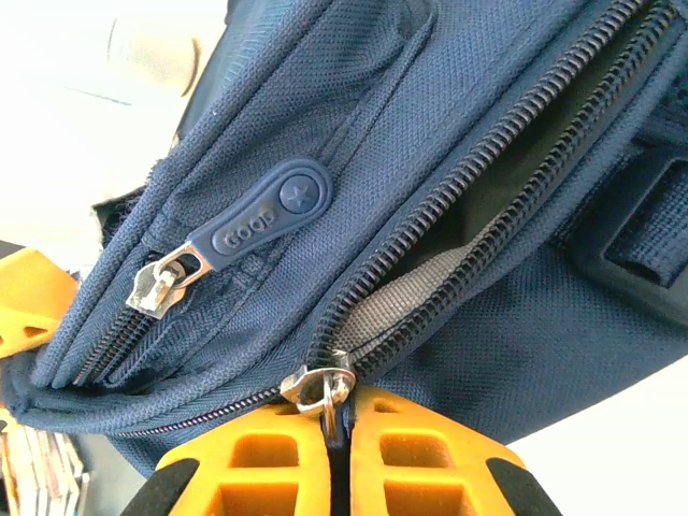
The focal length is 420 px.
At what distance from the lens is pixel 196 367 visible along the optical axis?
4.01 inches

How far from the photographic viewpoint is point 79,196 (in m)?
0.66

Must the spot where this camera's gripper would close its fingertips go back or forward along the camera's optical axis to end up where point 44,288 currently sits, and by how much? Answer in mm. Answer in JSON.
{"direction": "forward", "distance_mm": 47}

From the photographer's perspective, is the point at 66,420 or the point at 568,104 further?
the point at 66,420

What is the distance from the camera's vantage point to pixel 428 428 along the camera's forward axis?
0.234ft

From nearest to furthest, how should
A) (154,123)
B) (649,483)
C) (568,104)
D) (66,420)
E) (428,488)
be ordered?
(428,488) → (568,104) → (66,420) → (649,483) → (154,123)

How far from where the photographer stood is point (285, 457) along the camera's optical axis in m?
0.07

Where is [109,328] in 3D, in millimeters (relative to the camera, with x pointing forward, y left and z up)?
(101, 56, -17)

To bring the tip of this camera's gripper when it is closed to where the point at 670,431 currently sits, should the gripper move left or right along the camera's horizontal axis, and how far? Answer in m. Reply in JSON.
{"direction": "right", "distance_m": 0.130}

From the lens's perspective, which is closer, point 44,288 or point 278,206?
point 278,206

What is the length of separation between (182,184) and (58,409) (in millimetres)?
74

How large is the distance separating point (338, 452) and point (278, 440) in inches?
0.41

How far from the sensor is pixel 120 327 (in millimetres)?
101

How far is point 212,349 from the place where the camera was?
0.326ft

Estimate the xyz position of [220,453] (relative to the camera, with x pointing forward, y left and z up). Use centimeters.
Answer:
(6.4, 1.8, -3.0)

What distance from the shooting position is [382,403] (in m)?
0.08

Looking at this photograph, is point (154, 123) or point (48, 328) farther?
point (154, 123)

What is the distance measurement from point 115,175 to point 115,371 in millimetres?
634

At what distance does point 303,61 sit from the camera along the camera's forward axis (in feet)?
0.26

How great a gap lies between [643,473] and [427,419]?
16.0 centimetres

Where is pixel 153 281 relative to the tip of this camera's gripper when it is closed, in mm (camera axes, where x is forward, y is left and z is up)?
(4, 44, 28)

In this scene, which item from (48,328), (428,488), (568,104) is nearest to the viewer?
(428,488)

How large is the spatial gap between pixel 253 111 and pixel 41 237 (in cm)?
74.8

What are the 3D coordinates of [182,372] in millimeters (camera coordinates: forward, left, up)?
(105, 40, -29)

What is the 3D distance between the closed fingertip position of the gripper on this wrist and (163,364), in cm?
4.6

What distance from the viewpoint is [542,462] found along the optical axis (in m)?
0.20

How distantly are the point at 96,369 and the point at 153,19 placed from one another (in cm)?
42.9
